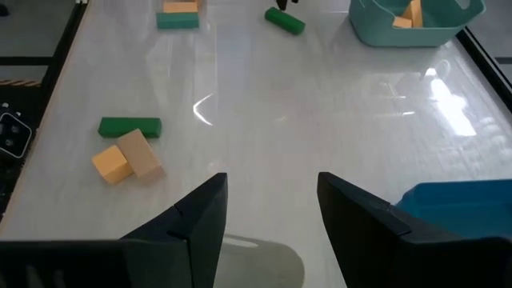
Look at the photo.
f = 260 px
Input: Viewing this photo upside down, on which side of the tan block seen at <109, 161> does the dark green block seen at <276, 16> appear: left or right? Format: JSON
Output: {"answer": "left"}
Input: Does moving the tan block seen at <109, 161> to the image centre require decreasing its x-coordinate? Format: JSON
Output: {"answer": "no"}
Input: Starting from the centre of the picture, which direction leads away from the teal bin seen at <372, 13>, right or left? Format: JSON
Output: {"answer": "left"}
Input: If the dark green block seen at <276, 16> were put where the tan block seen at <109, 161> is and the tan block seen at <109, 161> where the dark green block seen at <276, 16> is, would the tan block seen at <109, 161> be moving away from the camera? Format: JSON
Output: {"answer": "yes"}
Input: Viewing this photo on a small screen that starts at the top and scrolls down, which of the tan block seen at <109, 161> or the dark green block seen at <276, 16> comes into view last? Format: JSON
Output: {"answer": "the tan block"}
Input: Using a camera frame where z increases straight out from the lens, is the z value of the dark green block seen at <276, 16> smaller than that of the tan block seen at <109, 161>? Format: JSON
Output: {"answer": "no"}
